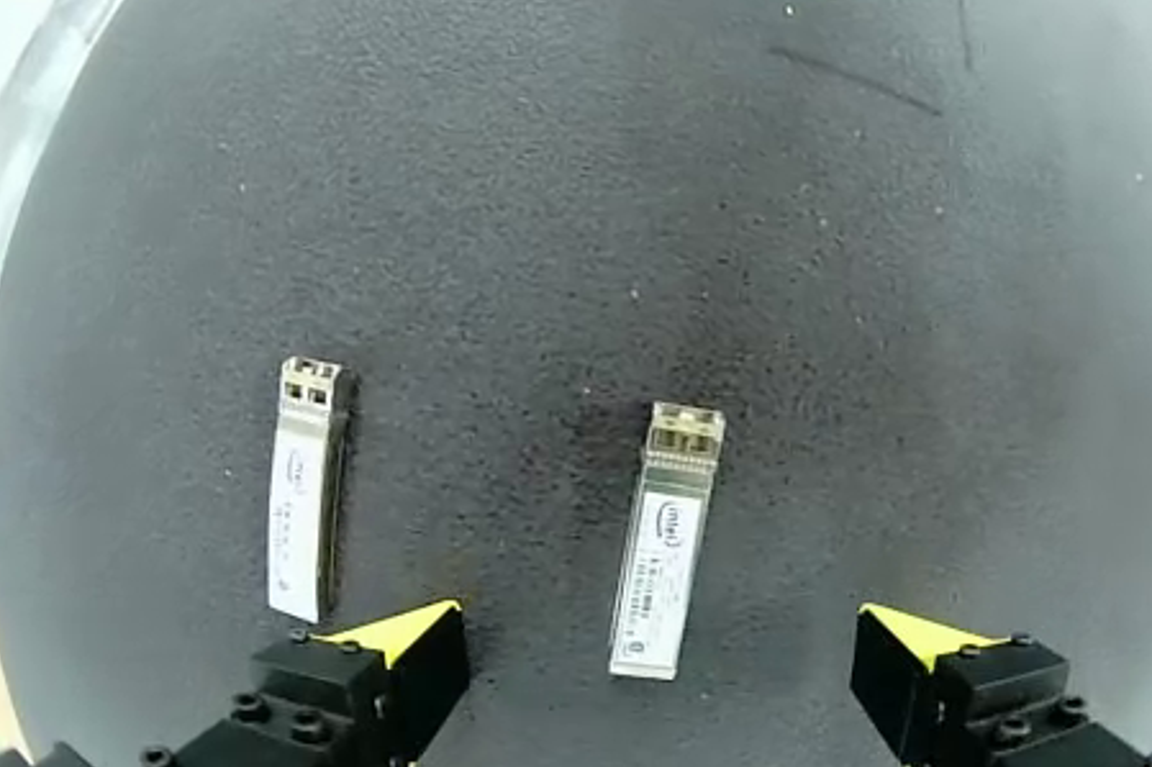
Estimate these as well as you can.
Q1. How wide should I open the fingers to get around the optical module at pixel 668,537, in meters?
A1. 0.015

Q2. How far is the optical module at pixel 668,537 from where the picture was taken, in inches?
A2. 4.1

